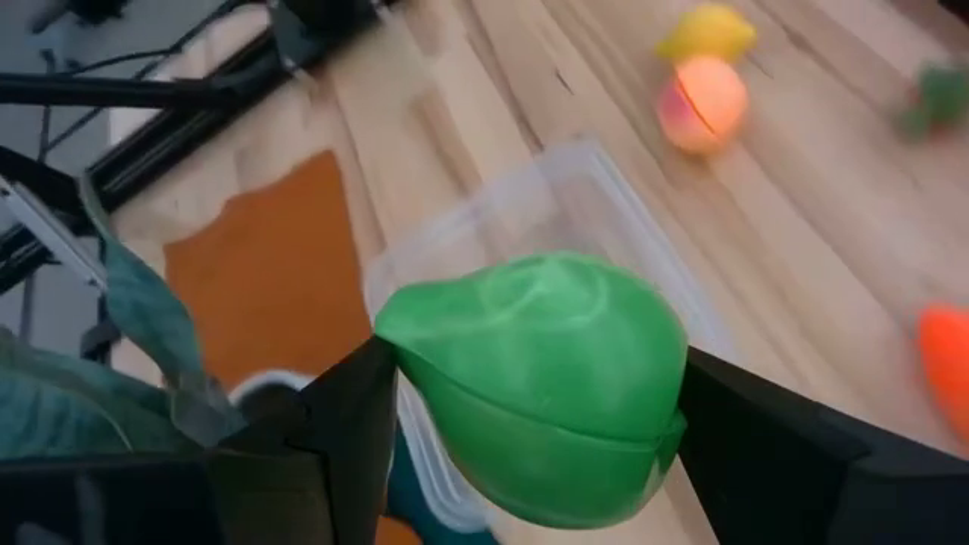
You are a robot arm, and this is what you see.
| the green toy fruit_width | 1.8 inches |
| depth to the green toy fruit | 3.1 inches |
